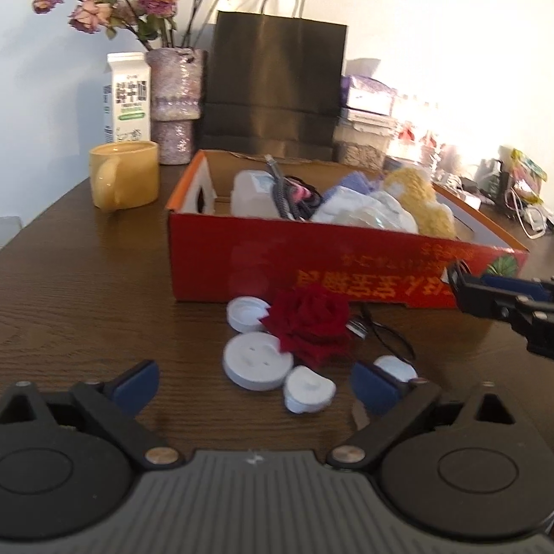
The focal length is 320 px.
Say which is more distant from the camera: the white caps or the bench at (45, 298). the bench
More than 0.079 m wide: is that true of one of the white caps? no
